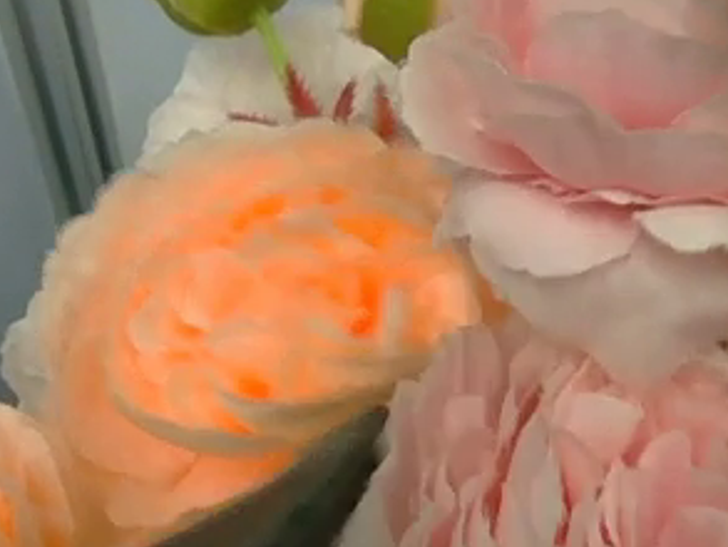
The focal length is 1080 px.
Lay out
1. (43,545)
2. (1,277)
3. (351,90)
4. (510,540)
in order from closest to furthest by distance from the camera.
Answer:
(510,540) < (43,545) < (351,90) < (1,277)

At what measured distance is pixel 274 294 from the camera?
145 millimetres

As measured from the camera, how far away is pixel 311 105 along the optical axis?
0.191 metres

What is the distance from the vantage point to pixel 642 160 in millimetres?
114

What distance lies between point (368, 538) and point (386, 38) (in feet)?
0.248

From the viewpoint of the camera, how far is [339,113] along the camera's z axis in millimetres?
187

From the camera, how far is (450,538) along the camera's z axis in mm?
113

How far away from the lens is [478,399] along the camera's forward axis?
0.394 ft

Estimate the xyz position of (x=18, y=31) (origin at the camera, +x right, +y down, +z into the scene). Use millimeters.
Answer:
(-159, -116, 577)

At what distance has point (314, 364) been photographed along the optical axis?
14.0 cm

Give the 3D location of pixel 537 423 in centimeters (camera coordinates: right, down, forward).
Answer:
(1.8, 1.6, 11.3)

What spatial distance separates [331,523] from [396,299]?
35 millimetres

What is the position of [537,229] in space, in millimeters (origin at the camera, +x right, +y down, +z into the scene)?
(19, -5, 117)

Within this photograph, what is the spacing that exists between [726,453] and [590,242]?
2.7 cm

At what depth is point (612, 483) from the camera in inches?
4.17

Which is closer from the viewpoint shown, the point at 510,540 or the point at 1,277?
the point at 510,540

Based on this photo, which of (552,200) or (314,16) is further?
(314,16)

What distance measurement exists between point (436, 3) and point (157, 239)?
5.0cm

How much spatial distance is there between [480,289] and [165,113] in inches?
3.99

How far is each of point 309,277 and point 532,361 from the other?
0.036 metres

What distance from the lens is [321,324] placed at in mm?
141

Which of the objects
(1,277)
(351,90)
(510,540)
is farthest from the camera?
(1,277)

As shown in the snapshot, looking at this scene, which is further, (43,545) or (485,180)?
(43,545)
